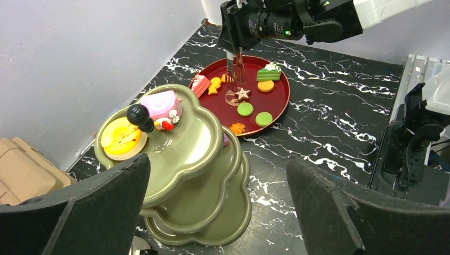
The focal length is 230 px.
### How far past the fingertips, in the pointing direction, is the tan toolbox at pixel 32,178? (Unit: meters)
0.105 meters

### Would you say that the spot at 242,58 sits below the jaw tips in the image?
no

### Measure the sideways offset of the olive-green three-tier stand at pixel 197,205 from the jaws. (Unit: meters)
left: 0.038 meters

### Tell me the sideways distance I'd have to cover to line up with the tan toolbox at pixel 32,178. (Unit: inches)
left: 12.8 inches

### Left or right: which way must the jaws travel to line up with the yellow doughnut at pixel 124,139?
left

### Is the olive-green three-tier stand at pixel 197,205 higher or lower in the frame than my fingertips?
lower

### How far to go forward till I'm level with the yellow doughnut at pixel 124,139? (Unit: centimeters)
11.7 centimeters

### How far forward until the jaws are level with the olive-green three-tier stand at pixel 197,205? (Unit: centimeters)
7.3 centimeters

